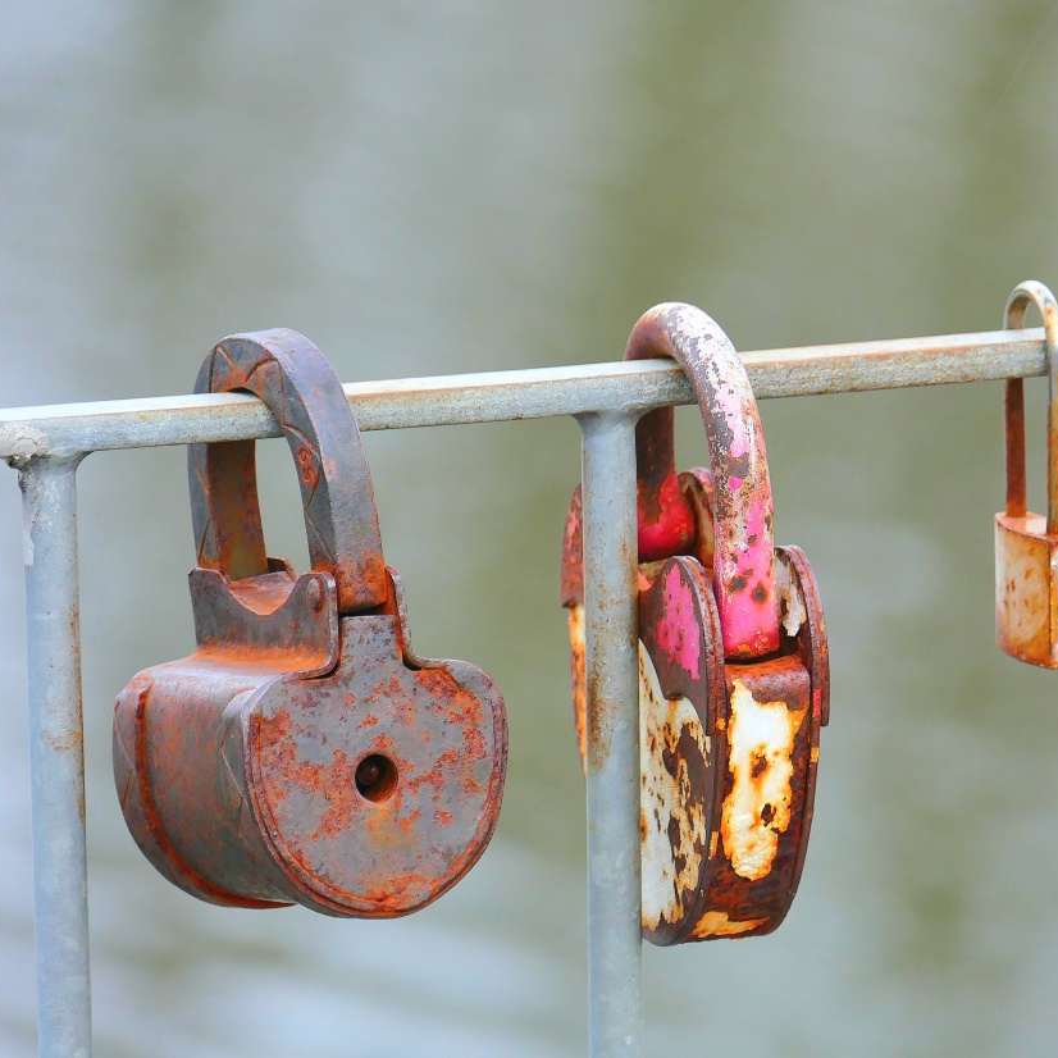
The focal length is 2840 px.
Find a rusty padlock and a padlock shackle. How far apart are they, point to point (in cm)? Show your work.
Rusty padlock: pixel (712, 660), depth ≈ 57.2 cm
Padlock shackle: pixel (728, 475), depth ≈ 57.5 cm
Offset in the image plane ≈ 3.7 cm
Depth offset = 57.5 - 57.2 = 0.3 cm
Total distance = sqrt(offset in the image plane^2 + depth offset^2) = sqrt(3.7^2 + 0.3^2) = 3.7 cm
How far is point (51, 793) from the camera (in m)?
0.570
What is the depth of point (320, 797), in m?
0.547
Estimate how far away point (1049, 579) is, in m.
0.649
